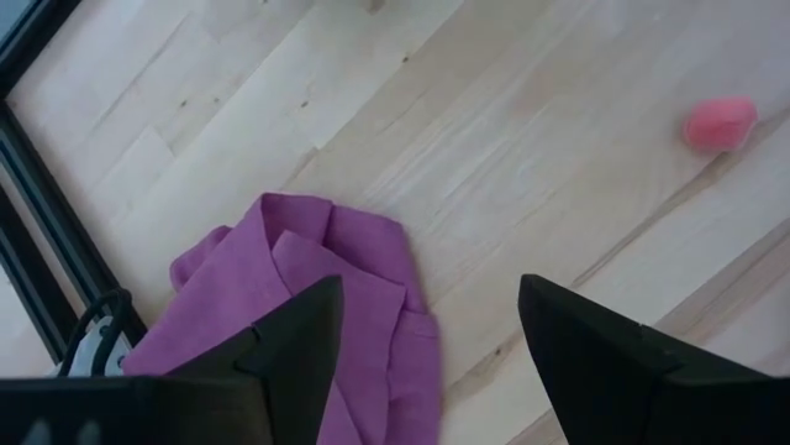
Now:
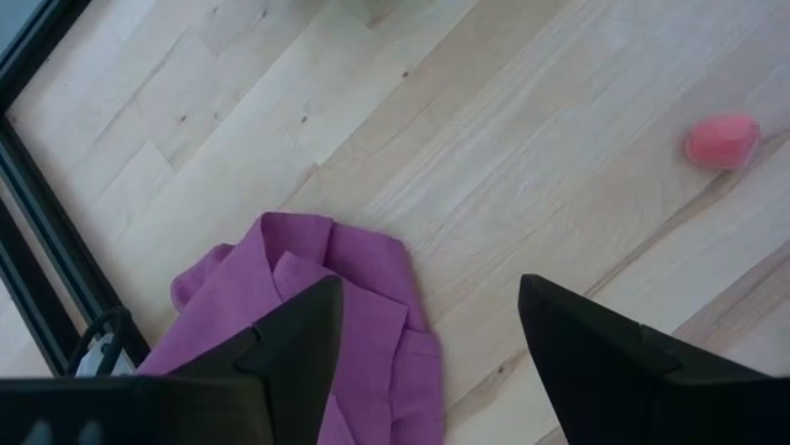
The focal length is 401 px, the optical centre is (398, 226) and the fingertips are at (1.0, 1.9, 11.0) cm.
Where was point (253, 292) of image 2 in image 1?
[252, 270]
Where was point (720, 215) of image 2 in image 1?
[715, 198]
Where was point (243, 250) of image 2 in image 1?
[242, 230]
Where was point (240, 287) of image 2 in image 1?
[238, 266]
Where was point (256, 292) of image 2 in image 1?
[254, 270]
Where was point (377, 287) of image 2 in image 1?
[375, 269]
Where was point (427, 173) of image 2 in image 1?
[426, 156]
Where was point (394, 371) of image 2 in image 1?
[392, 351]
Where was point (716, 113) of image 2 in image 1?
[714, 97]
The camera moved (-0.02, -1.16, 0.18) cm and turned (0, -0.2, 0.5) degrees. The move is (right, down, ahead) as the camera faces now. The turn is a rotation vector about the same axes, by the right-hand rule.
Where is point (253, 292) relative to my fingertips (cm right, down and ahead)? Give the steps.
In image 1: (252, 270)
Lens distortion: small
With the camera's turn undone = (252, 270) rotated by (0, 0.2, -0.5) degrees = (254, 271)
Parallax in y = 271 − 292 = -21 px
Pixels from centre = 271 − 226 = 45 px
Depth = (focal length × move down − pixels from centre × move ahead) / parallax = (401 × (-1.16) − 45 × 0.18) / (-21) = (-465.16 − 8.1) / (-21) = -473.26 / (-21) = 22.5 cm
Right of the camera = (x − centre x) × depth / focal length = (253 − 398) × 22.5 / 401 = -8.1 cm
Down from the camera = (y − centre y) × depth / focal length = (292 − 226) × 22.5 / 401 = 3.7 cm
Offset = (right, down, depth) − fingertips = (-8.1, 3.7, 22.5) − (1.0, 1.9, 11.0) = (-9.1, 1.8, 11.5) cm
Between the fingers? no
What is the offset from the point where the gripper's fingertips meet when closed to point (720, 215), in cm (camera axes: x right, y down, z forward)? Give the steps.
In image 1: (715, 198)
Lens distortion: small
With the camera's turn undone = (715, 198) rotated by (0, 0.2, -0.5) degrees = (717, 195)
Parallax in y = 195 − 215 = -20 px
Pixels from centre = 195 − 226 = -31 px
Depth = (focal length × move down − pixels from centre × move ahead) / parallax = (401 × (-1.16) − (-31) × 0.18) / (-20) = (-465.16 − (-5.58)) / (-20) = -459.58 / (-20) = 23.0 cm
Right of the camera ≈ 18.8 cm
Down from the camera ≈ -0.6 cm
Offset = (right, down, depth) − fingertips = (18.8, -0.6, 23.0) − (1.0, 1.9, 11.0) = (17.8, -2.5, 12.0) cm
Between the fingers? no
